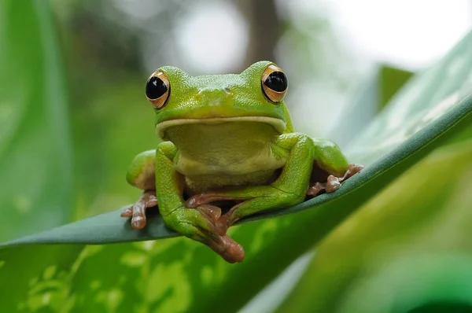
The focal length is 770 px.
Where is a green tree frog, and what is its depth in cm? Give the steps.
Position in the image: (227, 153)
Opposite edges: (130, 165), (333, 144)
Apparent size = sqrt((333 - 130)^2 + (165 - 144)^2) = 204 px
Real size ≈ 4.3 cm
Depth = focal length * real size / apparent size = 770 * 4.3 / 204 = 16.2 cm
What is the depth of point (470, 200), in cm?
16.2
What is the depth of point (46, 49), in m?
0.184
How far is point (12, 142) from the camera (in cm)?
17.9
